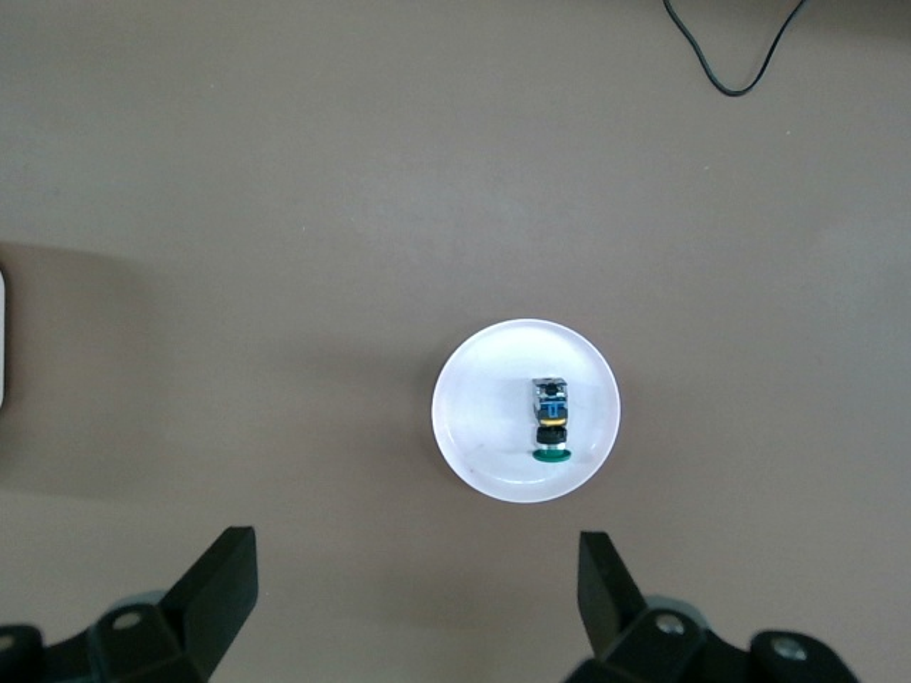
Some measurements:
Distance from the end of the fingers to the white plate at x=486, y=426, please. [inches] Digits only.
15.6
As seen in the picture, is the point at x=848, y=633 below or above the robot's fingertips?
below
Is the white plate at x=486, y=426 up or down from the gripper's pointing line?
down
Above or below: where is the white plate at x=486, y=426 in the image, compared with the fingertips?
above
